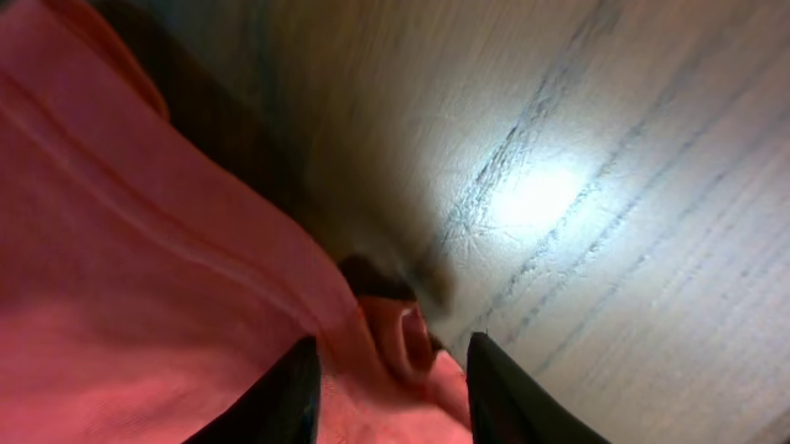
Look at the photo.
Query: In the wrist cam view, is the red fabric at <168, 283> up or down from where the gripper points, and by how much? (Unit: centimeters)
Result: Up: 2.4 centimeters
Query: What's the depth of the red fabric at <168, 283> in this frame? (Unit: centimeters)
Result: Around 8.5 centimeters
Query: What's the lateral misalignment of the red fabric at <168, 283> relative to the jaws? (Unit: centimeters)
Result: Left: 4.7 centimeters
